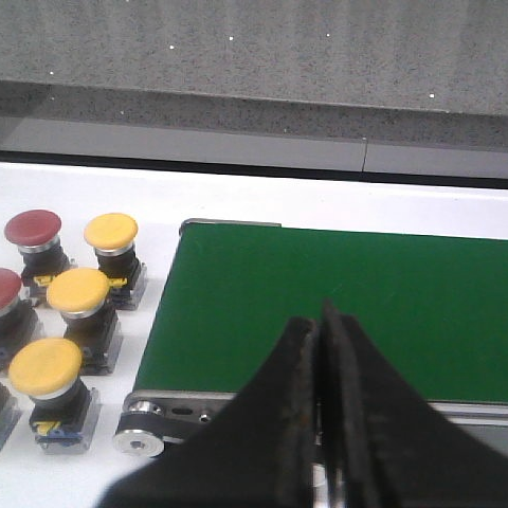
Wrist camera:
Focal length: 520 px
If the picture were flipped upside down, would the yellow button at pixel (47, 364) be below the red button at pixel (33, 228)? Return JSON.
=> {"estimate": "no"}
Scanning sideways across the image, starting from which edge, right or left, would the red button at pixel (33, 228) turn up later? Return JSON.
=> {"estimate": "right"}
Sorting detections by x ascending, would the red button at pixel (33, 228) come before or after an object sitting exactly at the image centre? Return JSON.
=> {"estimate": "before"}
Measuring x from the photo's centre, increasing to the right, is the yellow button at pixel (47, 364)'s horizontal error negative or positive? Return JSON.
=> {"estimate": "negative"}
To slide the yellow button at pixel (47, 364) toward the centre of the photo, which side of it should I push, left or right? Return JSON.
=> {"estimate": "left"}
